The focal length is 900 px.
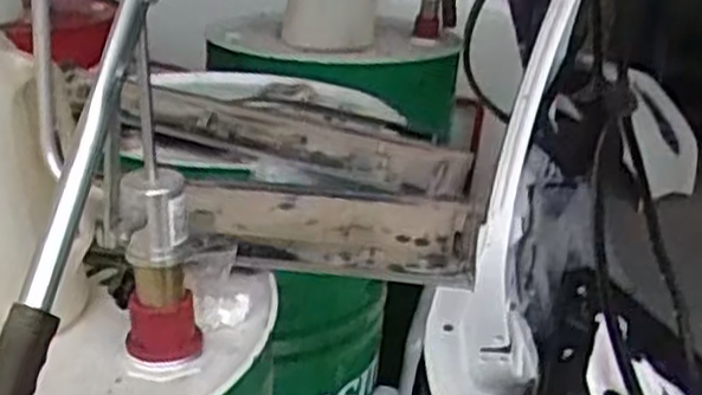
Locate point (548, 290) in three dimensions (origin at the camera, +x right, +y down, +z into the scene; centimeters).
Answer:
(40.0, 19.1, 188.9)

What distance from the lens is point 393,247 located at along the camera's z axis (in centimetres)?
94.5

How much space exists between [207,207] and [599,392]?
45.64 inches

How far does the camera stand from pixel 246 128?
1.350 meters

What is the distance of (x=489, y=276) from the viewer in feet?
5.146

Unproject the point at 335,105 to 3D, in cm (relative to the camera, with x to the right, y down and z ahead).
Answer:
(-2.8, -15.4, 152.9)

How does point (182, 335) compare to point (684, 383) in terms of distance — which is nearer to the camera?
point (182, 335)

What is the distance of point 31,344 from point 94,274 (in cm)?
35.3

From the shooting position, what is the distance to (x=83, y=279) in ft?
2.842

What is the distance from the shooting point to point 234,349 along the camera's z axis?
77.0 cm

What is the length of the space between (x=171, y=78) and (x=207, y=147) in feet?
1.277

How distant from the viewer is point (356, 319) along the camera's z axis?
1.419 meters

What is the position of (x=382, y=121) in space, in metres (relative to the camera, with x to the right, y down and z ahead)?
(0.050, -0.124, 1.498)

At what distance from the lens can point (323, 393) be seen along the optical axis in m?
1.432

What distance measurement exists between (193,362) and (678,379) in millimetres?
1662

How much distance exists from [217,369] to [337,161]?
0.540 m

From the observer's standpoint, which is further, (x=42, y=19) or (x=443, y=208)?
(x=443, y=208)

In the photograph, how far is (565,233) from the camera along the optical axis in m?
1.967

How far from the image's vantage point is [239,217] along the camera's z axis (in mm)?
998

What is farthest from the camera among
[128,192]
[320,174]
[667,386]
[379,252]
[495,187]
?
[667,386]

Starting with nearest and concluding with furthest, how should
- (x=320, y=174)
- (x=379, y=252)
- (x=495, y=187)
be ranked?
(x=379, y=252) < (x=320, y=174) < (x=495, y=187)

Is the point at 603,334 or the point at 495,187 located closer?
the point at 495,187

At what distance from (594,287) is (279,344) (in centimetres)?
97.2
